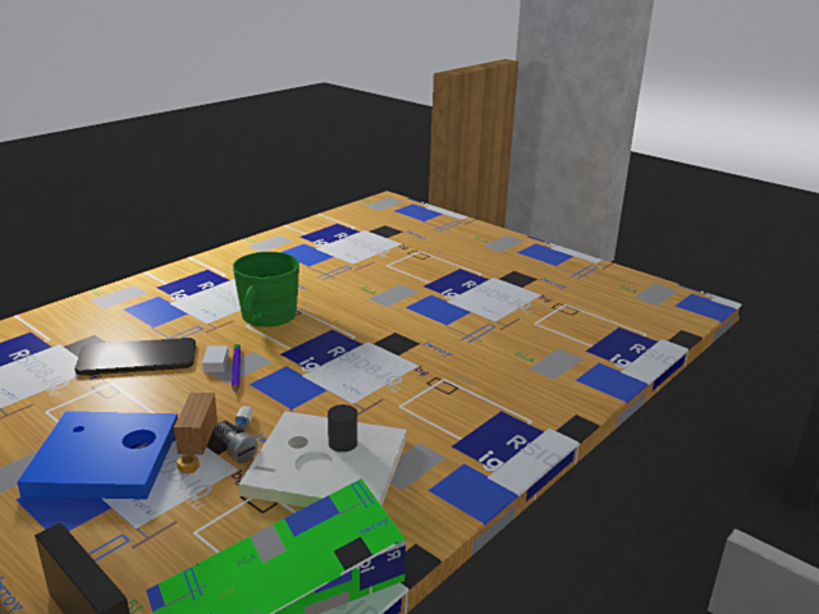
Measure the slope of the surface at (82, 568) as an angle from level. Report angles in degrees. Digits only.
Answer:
0
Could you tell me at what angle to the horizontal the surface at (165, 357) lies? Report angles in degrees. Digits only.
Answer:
1
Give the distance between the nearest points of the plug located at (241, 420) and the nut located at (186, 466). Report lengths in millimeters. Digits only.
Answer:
60
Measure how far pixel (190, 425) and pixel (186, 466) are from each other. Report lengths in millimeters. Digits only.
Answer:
44
